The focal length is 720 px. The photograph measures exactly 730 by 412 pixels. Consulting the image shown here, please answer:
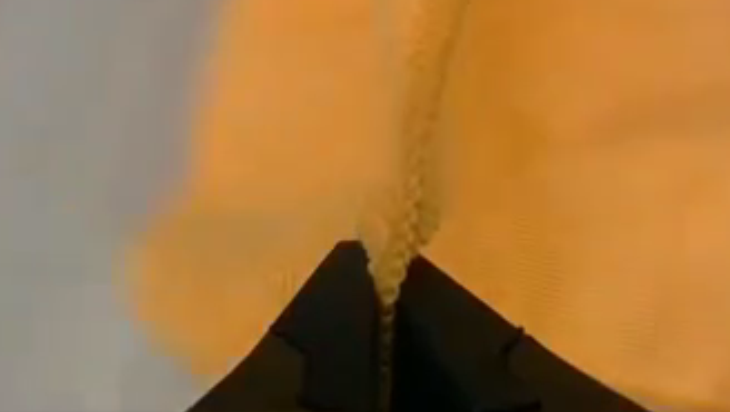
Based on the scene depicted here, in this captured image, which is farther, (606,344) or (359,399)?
(606,344)

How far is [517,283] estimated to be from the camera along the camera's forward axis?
0.235 m

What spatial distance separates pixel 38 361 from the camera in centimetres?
24.4

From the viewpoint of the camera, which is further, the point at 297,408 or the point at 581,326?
the point at 581,326

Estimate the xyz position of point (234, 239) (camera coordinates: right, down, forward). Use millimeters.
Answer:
(-45, 11, 244)

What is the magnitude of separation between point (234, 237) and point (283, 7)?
0.083 meters

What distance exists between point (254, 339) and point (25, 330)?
0.082m

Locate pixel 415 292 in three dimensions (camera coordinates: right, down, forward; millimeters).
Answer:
(6, 10, 88)

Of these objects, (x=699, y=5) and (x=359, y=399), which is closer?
(x=359, y=399)

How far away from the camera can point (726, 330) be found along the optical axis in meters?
0.231

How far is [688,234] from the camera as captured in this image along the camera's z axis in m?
0.235

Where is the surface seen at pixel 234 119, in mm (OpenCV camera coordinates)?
(-46, -30, 248)

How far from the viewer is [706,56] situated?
24.1cm

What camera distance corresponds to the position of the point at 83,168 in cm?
25.0

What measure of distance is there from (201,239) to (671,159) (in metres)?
0.156

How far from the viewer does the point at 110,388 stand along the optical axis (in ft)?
0.793

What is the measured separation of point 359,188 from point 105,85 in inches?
3.92

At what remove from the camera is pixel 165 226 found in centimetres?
24.6

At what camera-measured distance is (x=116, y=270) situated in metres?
0.245

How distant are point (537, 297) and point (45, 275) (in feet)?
0.547

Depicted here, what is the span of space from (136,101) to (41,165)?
0.042 meters
